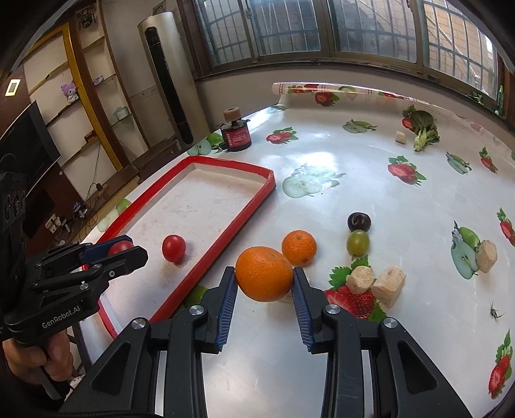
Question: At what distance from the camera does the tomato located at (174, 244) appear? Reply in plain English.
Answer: Close to 21.8 cm.

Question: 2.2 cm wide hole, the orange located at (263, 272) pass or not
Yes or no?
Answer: No.

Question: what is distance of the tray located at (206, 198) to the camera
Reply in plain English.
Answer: 30.3 cm or so.

